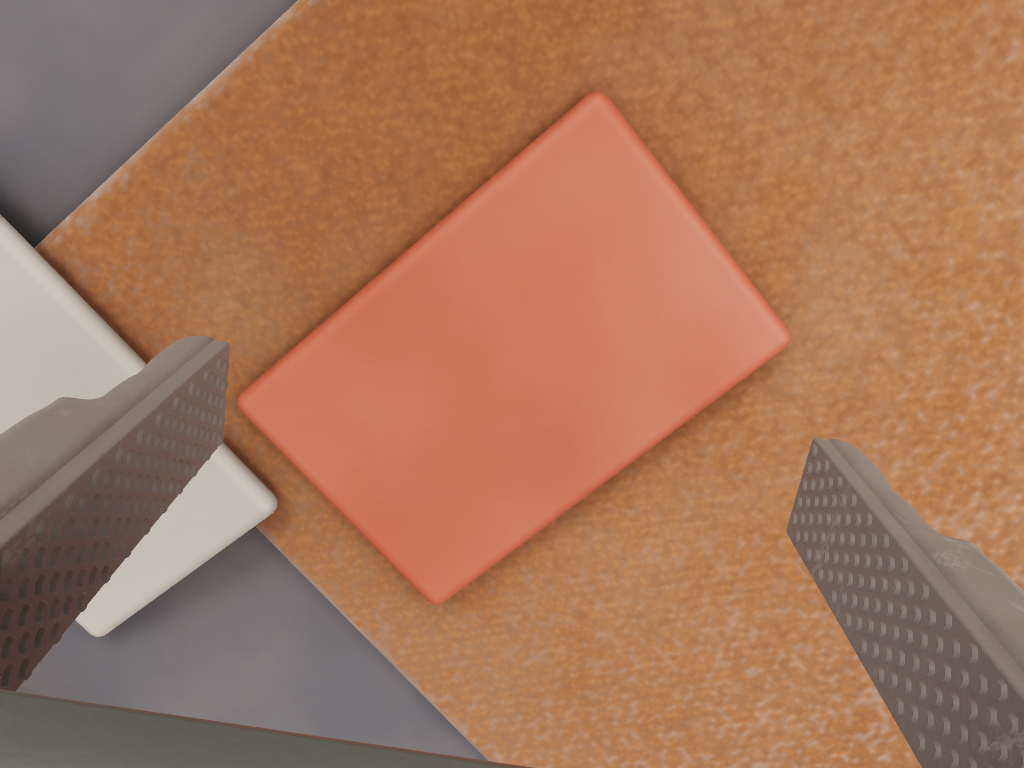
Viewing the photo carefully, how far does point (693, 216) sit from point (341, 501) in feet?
0.440

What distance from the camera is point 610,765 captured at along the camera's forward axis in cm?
32.4

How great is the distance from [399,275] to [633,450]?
8.6 centimetres

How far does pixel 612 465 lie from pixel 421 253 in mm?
85

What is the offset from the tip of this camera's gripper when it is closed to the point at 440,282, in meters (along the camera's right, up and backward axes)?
(-0.021, 0.041, -0.055)

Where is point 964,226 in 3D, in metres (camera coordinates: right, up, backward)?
(0.128, 0.045, -0.264)

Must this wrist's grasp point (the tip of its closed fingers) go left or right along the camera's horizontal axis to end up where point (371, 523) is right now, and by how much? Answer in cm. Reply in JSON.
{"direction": "left", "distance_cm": 4.4}

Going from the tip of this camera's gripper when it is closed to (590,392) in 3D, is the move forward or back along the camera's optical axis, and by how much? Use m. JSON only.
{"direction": "forward", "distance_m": 0.065}

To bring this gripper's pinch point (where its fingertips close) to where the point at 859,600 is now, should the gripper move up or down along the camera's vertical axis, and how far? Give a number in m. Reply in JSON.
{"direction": "down", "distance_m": 0.027}

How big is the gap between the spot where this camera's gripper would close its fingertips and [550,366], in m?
0.066

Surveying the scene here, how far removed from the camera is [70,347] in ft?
0.882

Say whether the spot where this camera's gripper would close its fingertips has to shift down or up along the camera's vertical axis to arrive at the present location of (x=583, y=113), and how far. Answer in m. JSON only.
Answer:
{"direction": "up", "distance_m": 0.084}

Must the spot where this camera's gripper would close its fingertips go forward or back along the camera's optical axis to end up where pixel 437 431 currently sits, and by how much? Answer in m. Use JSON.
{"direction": "forward", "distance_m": 0.069}

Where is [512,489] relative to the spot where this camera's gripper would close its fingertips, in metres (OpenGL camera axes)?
(-0.001, -0.020, -0.075)

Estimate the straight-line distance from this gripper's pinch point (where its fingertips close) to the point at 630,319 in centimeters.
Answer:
7.3

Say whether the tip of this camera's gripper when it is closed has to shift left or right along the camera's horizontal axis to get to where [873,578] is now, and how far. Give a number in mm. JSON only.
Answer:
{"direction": "right", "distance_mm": 63}

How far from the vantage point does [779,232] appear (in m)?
0.265

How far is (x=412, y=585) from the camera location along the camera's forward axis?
0.296 m

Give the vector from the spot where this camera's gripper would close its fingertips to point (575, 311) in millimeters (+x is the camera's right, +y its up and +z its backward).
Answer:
(17, 33, -57)

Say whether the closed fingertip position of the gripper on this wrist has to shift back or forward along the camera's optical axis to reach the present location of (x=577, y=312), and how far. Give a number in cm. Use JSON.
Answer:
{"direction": "forward", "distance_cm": 5.7}
